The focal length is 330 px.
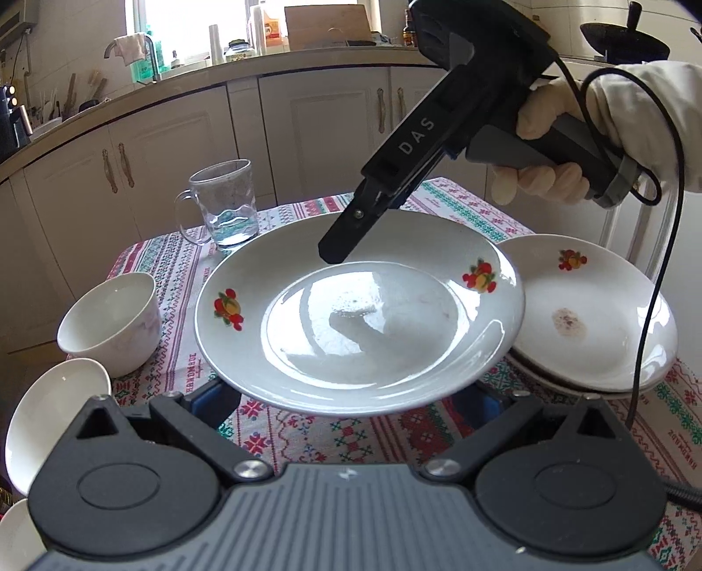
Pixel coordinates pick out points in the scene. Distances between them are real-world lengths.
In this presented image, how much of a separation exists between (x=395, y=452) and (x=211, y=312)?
129 mm

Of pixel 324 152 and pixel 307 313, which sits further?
pixel 324 152

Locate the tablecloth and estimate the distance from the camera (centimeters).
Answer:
(448,202), 45.1 centimeters

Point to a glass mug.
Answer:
(221, 204)

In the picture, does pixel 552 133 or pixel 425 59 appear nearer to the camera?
pixel 552 133

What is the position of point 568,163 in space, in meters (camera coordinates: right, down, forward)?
(0.139, -0.084, 0.160)

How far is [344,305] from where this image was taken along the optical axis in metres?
0.20

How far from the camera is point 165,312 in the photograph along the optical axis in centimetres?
30.1

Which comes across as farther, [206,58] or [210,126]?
[206,58]

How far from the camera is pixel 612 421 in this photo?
0.07m

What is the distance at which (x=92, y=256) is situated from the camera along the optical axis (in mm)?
855

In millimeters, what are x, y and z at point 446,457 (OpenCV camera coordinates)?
(22, 35, 64)

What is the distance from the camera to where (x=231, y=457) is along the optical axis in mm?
63

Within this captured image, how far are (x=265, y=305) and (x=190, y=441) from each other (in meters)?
0.13

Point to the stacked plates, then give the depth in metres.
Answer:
(596, 317), 0.227 metres

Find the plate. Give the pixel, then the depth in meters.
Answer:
[359, 325], 0.186 meters

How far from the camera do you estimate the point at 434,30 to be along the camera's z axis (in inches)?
5.71

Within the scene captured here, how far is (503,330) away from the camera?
13.9 centimetres

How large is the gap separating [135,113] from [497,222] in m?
0.94

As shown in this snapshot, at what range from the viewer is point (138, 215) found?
847 mm

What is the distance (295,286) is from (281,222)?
0.26 metres
